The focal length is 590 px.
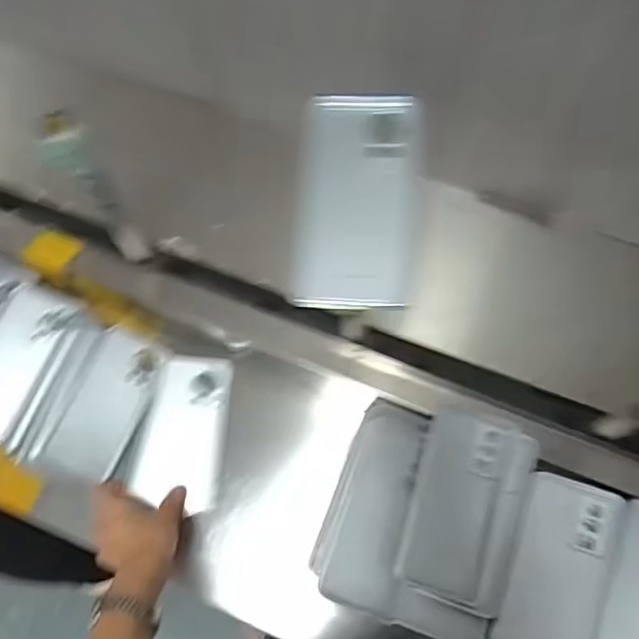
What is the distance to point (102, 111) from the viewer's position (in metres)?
0.71

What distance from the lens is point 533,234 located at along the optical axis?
2.216 ft

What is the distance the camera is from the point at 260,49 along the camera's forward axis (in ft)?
2.44

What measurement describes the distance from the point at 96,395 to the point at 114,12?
439 mm

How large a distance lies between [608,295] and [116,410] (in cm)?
55.1

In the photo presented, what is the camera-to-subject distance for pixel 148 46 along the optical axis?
2.331ft

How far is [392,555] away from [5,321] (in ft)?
1.55

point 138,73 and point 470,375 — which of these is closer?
point 470,375

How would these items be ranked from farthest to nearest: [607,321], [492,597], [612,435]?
[607,321], [612,435], [492,597]

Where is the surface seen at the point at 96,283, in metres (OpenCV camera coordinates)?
(-0.256, -0.041, 0.679)

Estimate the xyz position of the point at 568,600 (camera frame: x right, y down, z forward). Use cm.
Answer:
(21.0, 23.8, 50.1)

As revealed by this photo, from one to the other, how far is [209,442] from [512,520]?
32.9cm

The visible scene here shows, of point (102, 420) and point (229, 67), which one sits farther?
point (229, 67)

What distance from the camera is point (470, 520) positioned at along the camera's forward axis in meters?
0.53

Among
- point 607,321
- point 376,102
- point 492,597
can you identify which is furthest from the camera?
point 607,321

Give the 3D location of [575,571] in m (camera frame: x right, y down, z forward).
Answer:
(0.220, 0.217, 0.509)

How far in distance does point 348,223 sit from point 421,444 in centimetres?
24.0

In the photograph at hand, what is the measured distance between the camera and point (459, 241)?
0.73m

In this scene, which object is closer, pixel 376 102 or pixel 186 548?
pixel 376 102

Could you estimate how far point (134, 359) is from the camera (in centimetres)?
67.5

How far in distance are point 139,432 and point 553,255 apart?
1.662ft

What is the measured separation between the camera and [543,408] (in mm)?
612

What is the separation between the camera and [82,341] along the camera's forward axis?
2.142 feet
